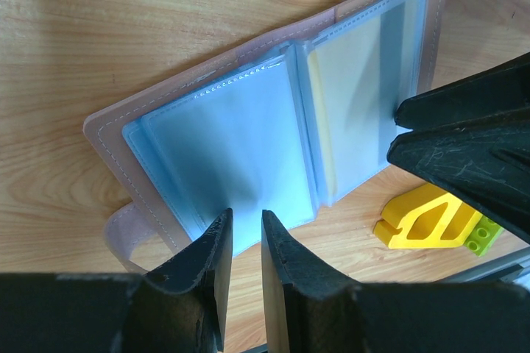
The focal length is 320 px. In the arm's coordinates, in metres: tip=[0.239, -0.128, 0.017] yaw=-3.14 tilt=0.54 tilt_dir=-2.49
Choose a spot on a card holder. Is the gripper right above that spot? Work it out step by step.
Card holder: at (268, 139)
Going straight down, the gripper lands at: (243, 212)
Gap right in the picture ≈ 0.011 m
Gap up in the picture ≈ 0.036 m
Picture right, in the arm's axes = (cos(yaw), sin(yaw)) = (cos(-3.14), sin(-3.14)) = (-1.000, -0.002)
Picture up, in the arm's axes = (-sin(yaw), cos(yaw)) = (0.002, -1.000)
Move = gap right × picture right + gap up × picture up = 0.011 × (-1.000, -0.002) + 0.036 × (0.002, -1.000) = (-0.011, -0.036) m
Target = tip + move = (0.239, -0.128) + (-0.011, -0.036) = (0.228, -0.164) m
Distance to move = √((-0.011)² + (-0.036)²) = 0.038 m
Lined up (within 0.02 m)? 0.038 ≥ 0.02, so no
